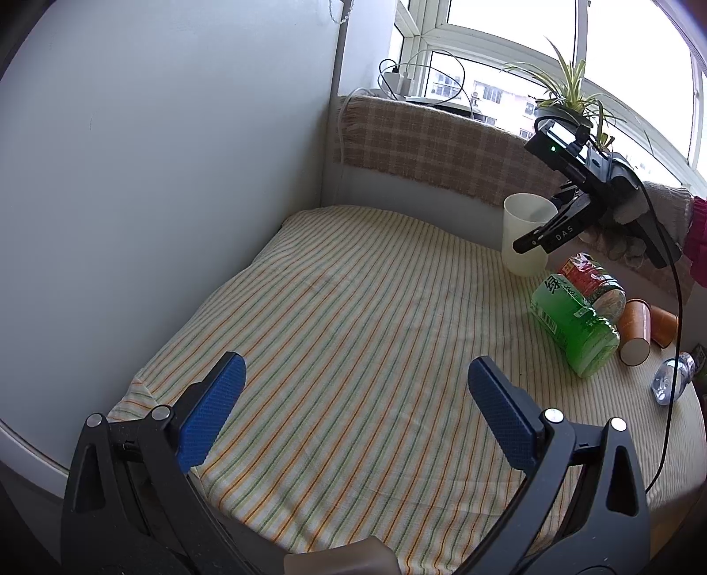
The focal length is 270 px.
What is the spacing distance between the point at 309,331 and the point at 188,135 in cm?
20.6

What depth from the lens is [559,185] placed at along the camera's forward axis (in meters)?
0.35

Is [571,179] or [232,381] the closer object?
[232,381]

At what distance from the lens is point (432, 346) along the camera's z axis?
226 mm

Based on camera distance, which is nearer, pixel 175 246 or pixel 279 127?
pixel 175 246

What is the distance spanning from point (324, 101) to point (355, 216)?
0.711ft

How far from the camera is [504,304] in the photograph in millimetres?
294

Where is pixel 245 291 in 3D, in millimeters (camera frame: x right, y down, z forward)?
(-104, 10, 246)

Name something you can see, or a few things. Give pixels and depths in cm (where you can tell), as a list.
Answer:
- grey wall (154,177): 16.5 cm
- clear plastic bottle (666,383)
- plaid blanket (442,146): 39.5 cm
- striped cloth (353,336): 22.5 cm
- white cup (523,264): 29.6 cm
- green tea bottle (574,314): 21.5 cm

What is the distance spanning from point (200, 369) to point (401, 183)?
422mm

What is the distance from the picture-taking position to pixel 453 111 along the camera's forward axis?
21.77 inches

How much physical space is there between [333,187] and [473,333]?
381mm

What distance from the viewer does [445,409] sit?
0.18 meters

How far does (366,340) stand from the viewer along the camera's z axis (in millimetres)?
224

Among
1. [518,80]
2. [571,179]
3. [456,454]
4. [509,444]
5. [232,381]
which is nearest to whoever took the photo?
[509,444]

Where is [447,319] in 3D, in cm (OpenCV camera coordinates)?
(9.2, 3.8, 25.7)

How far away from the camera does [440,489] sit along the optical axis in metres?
0.13

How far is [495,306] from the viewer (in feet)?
0.94
